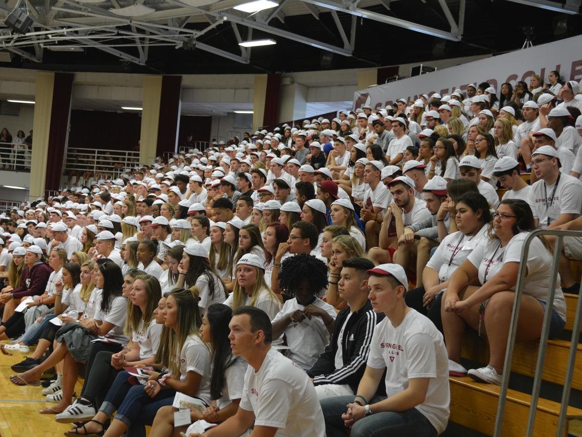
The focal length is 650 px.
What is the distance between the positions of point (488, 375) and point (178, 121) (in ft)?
68.1

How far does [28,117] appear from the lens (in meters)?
27.4

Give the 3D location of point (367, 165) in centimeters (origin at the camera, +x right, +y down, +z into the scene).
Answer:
(78, -54, 659)

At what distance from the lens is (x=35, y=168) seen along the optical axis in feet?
77.3

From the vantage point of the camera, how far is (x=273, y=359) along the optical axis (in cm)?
319

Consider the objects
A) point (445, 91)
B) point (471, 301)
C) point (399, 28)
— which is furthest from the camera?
point (399, 28)

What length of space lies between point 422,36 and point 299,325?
566 inches

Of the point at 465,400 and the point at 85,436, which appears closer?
the point at 465,400

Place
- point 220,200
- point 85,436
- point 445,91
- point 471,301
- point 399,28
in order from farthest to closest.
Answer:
1. point 399,28
2. point 445,91
3. point 220,200
4. point 85,436
5. point 471,301

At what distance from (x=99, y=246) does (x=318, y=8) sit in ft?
38.9

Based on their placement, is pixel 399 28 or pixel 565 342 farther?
pixel 399 28

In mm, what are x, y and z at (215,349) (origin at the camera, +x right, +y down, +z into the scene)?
(-461, 798, 3969)

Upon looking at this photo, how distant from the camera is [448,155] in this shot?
6.77m

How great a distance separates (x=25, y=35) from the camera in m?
15.5

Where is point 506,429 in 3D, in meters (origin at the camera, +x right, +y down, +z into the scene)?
(1.09, 1.07, 3.28)

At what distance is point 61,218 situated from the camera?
1275 centimetres

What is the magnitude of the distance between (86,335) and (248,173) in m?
4.78

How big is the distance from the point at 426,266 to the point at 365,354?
0.99 m

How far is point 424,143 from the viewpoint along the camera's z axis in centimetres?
745

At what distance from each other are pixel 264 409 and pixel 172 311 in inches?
62.0

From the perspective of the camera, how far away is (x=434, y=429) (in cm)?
315

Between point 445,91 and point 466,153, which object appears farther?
point 445,91

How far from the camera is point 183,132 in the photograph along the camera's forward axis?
1069 inches
